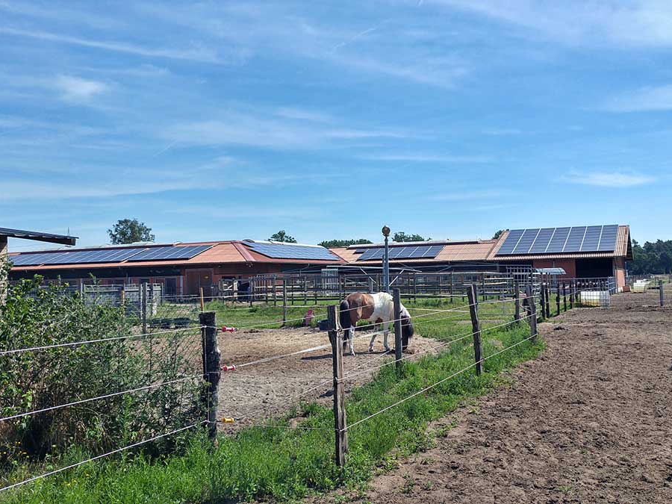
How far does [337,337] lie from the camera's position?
5647 millimetres

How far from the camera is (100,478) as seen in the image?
4707 mm

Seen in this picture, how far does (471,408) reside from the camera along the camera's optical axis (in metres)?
7.71

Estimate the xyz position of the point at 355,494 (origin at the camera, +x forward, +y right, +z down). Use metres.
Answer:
(4.87, 0.16, 1.98)

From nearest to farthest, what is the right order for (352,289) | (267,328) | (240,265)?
(267,328) < (352,289) < (240,265)

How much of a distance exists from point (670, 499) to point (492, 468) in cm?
148

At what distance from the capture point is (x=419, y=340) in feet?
46.9

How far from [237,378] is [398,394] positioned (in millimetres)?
3276

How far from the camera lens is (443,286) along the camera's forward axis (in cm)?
2792

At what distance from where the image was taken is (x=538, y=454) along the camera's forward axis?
5.75 metres

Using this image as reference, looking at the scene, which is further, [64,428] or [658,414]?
[658,414]

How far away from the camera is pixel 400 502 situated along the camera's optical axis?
4.71m

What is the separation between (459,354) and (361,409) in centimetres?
426

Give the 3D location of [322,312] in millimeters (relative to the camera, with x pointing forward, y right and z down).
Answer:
(22234, -494, 2245)

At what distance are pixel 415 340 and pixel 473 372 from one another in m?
4.99

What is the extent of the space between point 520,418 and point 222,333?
12.1m

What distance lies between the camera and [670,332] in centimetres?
1459

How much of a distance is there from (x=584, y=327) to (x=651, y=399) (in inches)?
365

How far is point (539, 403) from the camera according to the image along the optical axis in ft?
25.4

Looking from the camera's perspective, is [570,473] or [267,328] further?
[267,328]

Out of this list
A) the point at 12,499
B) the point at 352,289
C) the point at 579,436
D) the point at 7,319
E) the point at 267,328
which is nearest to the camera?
the point at 12,499

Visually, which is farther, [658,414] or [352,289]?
[352,289]

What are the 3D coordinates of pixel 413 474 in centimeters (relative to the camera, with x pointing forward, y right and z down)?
(536, 70, 201)
